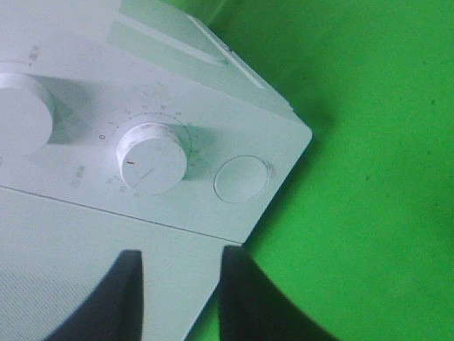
Judging by the image, how wide do you think the round button at (241, 177) is, in inches? Tell me briefly.
Answer:
My estimate is 1.3 inches.
